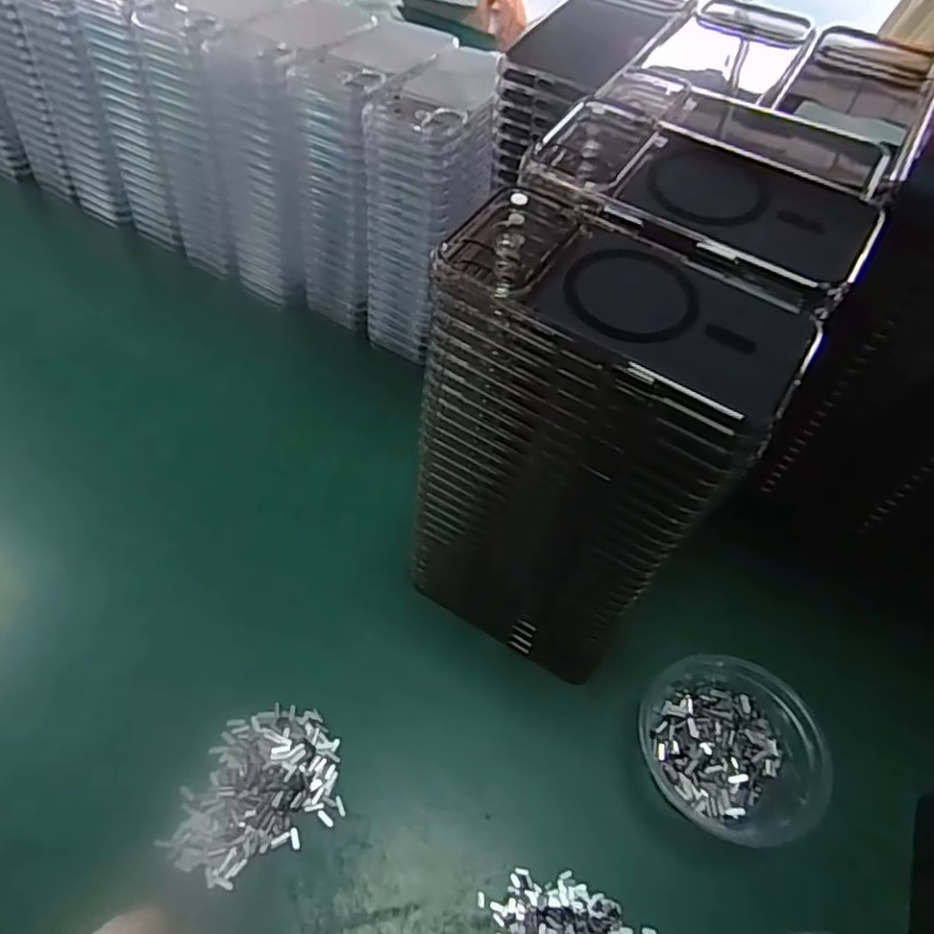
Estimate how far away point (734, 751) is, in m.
0.419
